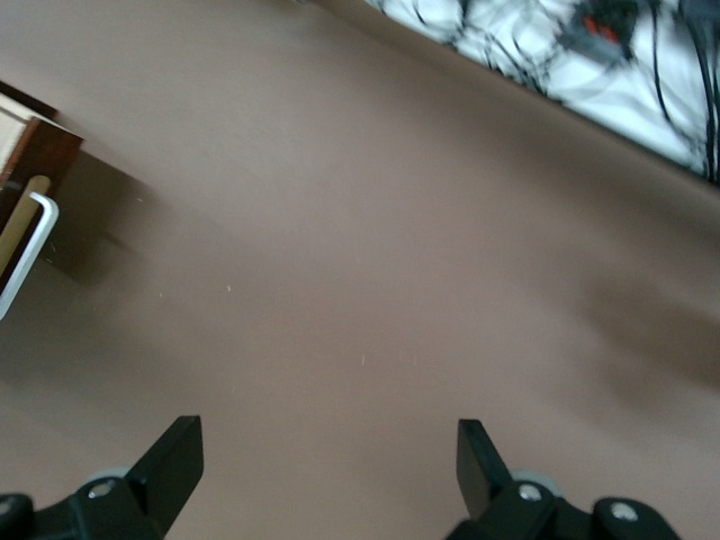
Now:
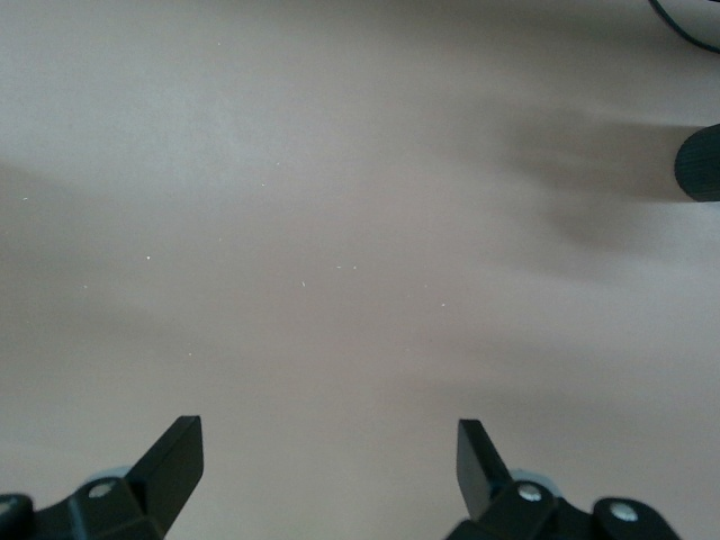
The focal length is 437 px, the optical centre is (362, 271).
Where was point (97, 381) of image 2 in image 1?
[135, 385]
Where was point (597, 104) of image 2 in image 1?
[673, 285]
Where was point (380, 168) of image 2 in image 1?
[466, 278]
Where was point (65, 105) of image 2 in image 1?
[208, 132]
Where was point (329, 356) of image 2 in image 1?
[362, 432]
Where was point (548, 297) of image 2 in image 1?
[582, 444]
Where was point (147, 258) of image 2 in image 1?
[228, 287]
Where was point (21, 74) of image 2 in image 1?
[181, 97]
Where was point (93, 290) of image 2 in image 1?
[167, 300]
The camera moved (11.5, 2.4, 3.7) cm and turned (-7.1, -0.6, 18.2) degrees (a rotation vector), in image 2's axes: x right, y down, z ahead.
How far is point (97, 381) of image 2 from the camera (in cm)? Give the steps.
In image 1: (135, 385)
Lens distortion: small
With the camera's turn undone = (135, 385) rotated by (7.1, 0.6, -18.2) degrees = (185, 391)
Disparity in x = 185 - 97 = 88 px
Pixels from centre = 185 - 362 = -177 px
Depth = (focal length * move right - pixels from centre * move ahead) / disparity = (437 * 11.5 - (-177) * 3.7) / 88 = (5025.5 - (-654.9)) / 88 = 5680.4 / 88 = 64.5 cm
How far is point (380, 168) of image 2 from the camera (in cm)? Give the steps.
In image 1: (466, 278)
Lens distortion: small
With the camera's turn undone = (466, 278) rotated by (7.1, 0.6, -18.2) degrees = (460, 190)
Disparity in x = 460 - 380 = 80 px
Pixels from centre = 460 - 362 = 98 px
Depth = (focal length * move right - pixels from centre * move ahead) / disparity = (437 * 11.5 - 98 * 3.7) / 80 = (5025.5 - 362.6) / 80 = 4662.9 / 80 = 58.3 cm
